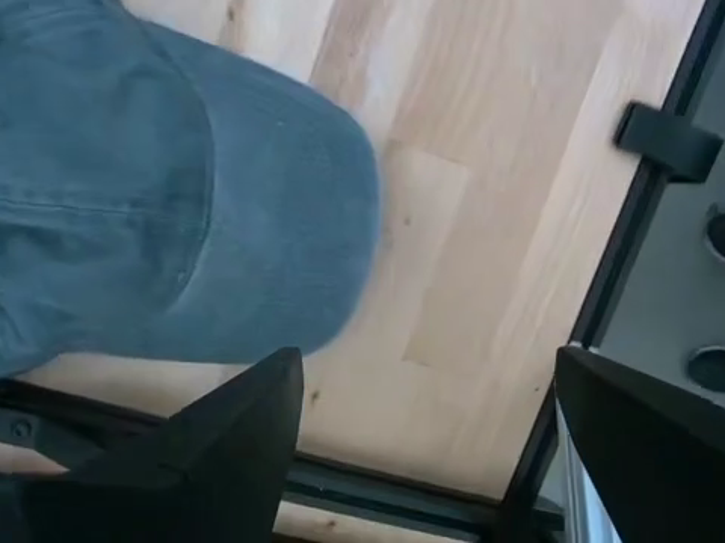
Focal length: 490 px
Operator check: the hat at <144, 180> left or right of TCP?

left

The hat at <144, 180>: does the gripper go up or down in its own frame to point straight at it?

up

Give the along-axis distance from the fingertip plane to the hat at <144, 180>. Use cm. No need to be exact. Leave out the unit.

13

